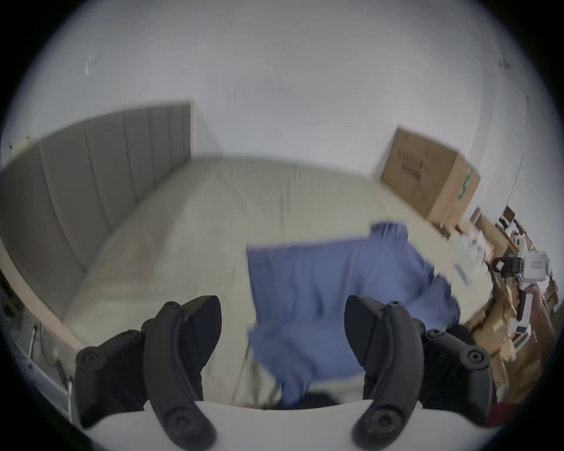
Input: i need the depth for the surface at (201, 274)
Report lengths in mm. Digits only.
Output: 312
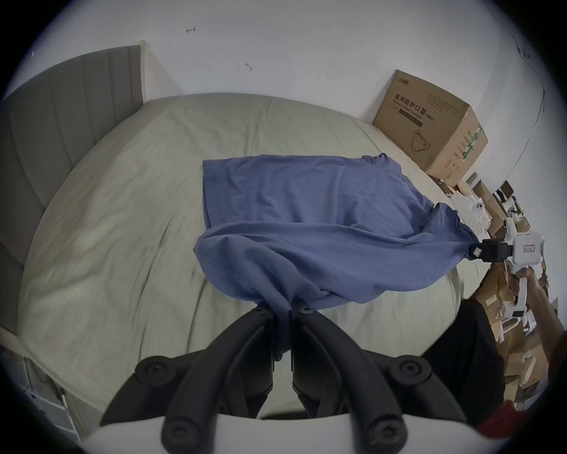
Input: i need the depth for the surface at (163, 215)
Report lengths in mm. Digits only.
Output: 215
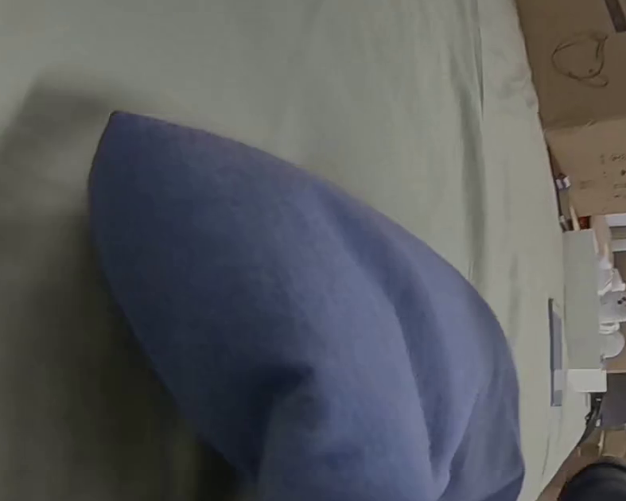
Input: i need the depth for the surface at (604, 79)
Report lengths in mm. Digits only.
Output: 710
